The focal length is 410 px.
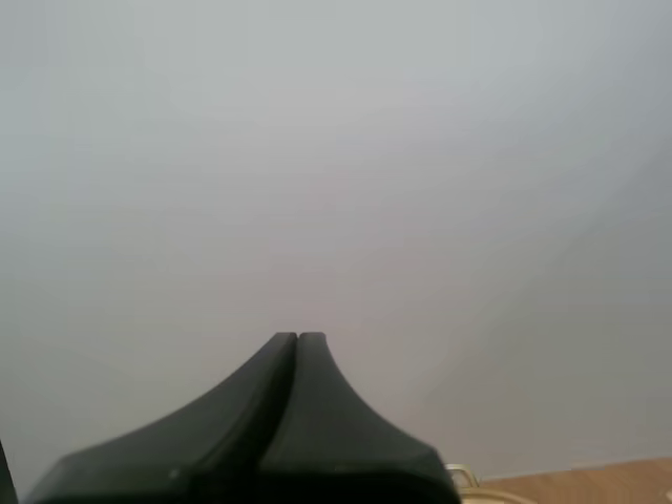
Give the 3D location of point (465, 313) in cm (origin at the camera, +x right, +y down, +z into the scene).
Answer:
(14.8, 7.6, 49.4)

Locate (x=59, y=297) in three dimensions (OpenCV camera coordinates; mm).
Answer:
(-347, 57, 494)

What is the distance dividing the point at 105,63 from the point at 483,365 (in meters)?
0.569

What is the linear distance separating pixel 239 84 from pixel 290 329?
0.293m

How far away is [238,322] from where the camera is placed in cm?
50.0

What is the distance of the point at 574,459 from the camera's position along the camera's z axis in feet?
1.664

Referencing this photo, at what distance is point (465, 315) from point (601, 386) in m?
0.192

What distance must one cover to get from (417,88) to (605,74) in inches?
8.53

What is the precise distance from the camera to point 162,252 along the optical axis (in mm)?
487

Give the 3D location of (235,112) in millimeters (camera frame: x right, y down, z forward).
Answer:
(-123, -158, 466)

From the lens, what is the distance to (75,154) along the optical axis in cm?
47.1

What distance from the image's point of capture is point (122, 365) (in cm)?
50.9

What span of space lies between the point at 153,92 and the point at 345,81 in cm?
22.0

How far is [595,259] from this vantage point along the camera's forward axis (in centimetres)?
48.3

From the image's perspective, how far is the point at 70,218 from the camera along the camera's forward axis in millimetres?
480

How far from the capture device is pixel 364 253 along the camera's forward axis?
0.487m

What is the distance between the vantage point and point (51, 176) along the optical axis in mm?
474

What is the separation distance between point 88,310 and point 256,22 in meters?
0.397
